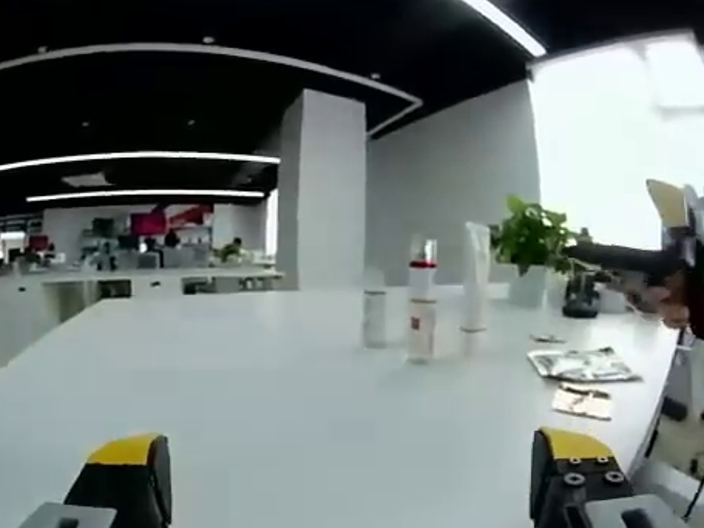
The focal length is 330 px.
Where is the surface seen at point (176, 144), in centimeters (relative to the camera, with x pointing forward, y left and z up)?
(400.4, 250.0, 177.5)

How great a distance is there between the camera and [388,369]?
383 mm

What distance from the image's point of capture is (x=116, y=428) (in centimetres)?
18.9

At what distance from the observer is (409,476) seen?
0.174 meters

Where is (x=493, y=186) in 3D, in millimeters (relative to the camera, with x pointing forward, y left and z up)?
(2618, -1233, 697)

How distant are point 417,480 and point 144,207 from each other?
19.565 feet

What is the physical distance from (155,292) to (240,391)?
2.168 meters

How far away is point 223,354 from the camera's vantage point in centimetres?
41.4

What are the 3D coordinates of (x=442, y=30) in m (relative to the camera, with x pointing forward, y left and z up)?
(2.012, -0.712, 1.852)

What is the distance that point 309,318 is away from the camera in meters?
0.690

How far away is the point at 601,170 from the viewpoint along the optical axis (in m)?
1.682

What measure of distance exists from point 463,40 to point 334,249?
2.229 meters

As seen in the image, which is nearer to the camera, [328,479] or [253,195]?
[328,479]

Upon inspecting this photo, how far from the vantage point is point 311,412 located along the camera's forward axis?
0.264 meters

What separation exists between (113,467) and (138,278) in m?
2.419

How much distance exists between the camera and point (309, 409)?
0.271 meters

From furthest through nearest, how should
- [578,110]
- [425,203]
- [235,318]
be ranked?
[425,203]
[578,110]
[235,318]

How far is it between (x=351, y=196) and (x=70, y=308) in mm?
2872

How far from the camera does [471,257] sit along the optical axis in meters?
0.436

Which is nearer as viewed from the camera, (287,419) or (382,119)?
(287,419)

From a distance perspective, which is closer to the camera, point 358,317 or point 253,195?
point 358,317

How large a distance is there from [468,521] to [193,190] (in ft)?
18.922

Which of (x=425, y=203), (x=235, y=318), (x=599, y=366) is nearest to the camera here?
(x=599, y=366)
